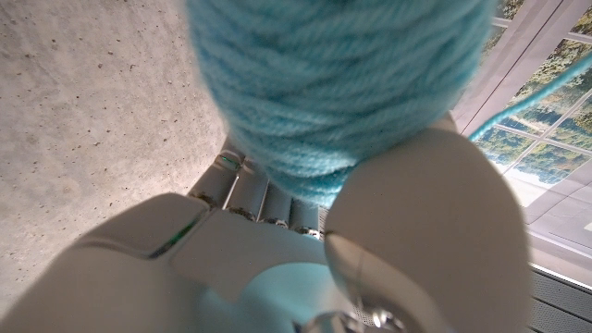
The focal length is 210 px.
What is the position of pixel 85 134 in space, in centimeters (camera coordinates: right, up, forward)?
(-41.4, 7.0, 39.8)

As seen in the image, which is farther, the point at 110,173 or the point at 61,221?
the point at 110,173

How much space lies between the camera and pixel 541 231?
680 millimetres

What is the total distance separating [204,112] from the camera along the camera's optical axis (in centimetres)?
67.1

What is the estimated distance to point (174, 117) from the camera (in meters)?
0.569

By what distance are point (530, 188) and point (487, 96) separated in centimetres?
31.7

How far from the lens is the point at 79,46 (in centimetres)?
35.1

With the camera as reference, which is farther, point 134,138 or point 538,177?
point 538,177

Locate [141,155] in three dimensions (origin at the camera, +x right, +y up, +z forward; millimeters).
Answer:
(-397, 42, 516)

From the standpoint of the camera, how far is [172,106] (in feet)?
1.820

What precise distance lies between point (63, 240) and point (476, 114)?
101.5 centimetres

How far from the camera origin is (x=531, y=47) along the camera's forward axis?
0.448 meters

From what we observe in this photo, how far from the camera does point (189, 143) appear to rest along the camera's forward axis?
65.2 cm

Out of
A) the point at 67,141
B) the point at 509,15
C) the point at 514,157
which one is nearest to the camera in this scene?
the point at 67,141

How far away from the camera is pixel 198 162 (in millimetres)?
720

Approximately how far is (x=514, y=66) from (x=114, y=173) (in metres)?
0.950

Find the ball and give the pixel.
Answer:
[342, 83]

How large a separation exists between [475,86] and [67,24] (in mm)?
847
